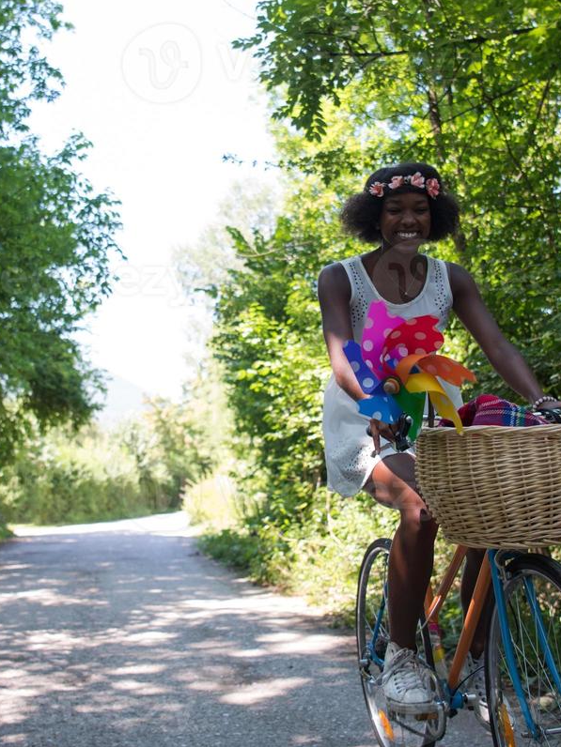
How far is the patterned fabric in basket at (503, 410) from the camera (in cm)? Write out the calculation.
Edge pixels: (459, 417), (544, 417)
Physical size ≈ 27.6 cm
Size in the image = 544 − 459 = 85 px
Focal length ≈ 1020 px
Distance from the camera = focal length × physical size / size in the image = 1020 × 27.6 / 85 = 331.2 cm
